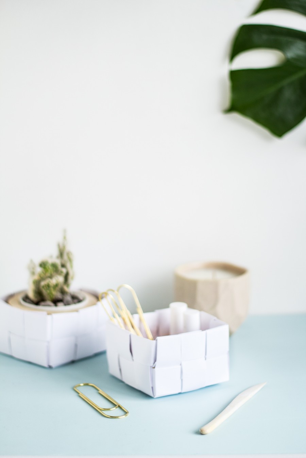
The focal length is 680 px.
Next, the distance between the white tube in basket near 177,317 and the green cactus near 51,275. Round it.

roughly 7 inches

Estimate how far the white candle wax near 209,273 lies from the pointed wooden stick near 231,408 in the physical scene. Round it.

Looks like 10 inches.

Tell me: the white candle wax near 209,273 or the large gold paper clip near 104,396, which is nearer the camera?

It looks like the large gold paper clip is nearer.

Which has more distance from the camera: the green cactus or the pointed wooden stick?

That would be the green cactus.

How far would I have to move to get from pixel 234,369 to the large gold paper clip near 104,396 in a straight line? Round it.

They're about 7 inches apart.

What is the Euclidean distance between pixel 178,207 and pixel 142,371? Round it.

Looks like 13 inches.

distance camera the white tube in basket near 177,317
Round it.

Somewhere near 33 inches.

